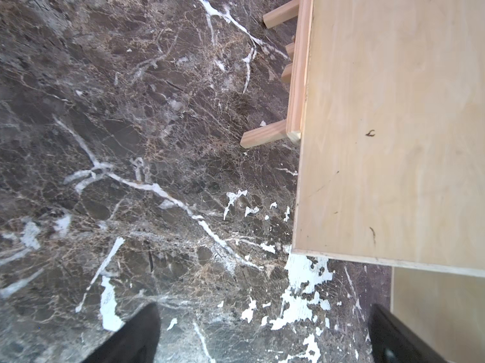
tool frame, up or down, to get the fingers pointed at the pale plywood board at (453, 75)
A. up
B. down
A.

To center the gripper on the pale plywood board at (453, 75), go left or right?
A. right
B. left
A.

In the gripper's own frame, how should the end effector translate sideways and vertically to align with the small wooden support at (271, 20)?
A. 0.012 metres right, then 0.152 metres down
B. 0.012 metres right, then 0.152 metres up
B.

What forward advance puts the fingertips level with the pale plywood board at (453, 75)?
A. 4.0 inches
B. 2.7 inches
A.

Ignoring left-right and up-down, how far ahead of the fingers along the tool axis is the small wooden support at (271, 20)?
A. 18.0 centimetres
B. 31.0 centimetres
B.

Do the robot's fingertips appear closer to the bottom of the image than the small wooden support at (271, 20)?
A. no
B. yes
B.

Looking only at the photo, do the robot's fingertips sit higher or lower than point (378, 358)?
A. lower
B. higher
B.

